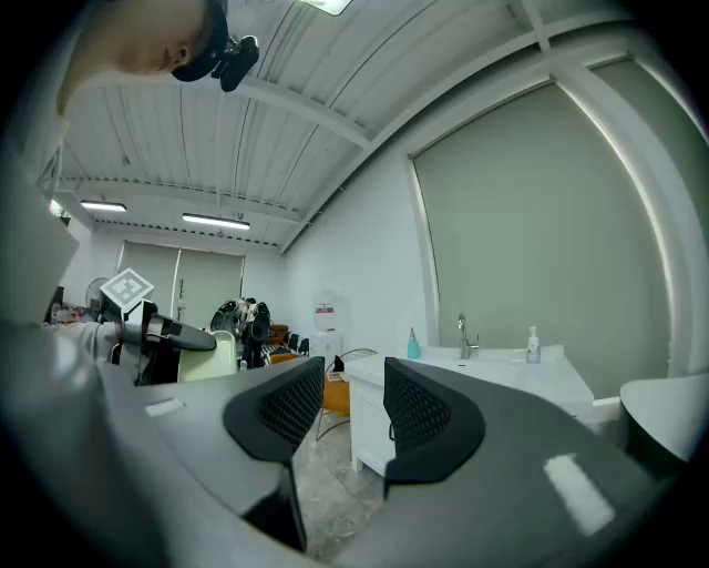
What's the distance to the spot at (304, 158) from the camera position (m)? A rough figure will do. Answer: Roughly 1.8 meters.
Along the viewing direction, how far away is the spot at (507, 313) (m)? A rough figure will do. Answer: Roughly 0.8 meters.
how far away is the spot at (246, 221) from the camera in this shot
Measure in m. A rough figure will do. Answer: Roughly 3.0 meters.
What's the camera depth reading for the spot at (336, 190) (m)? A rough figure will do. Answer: Roughly 2.3 meters.
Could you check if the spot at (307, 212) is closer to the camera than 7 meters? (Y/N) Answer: Y.
